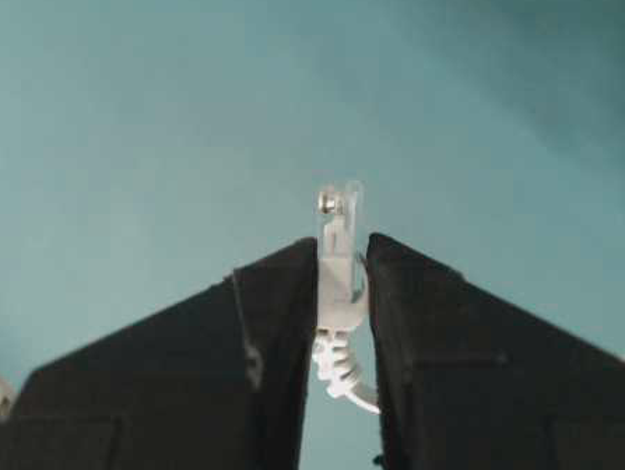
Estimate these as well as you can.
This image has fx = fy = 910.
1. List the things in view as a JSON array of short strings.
["black gripper jaws", "white and clear plug", "white cable", "blue-green surface"]
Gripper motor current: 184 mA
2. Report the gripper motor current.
184 mA
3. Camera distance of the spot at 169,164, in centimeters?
27.7 cm.
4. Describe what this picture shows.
Two dark gripper jaws hold a small white and clear plug with a ribbed cable end, above a plain blue-green surface.
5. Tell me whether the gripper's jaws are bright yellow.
No, they're black.
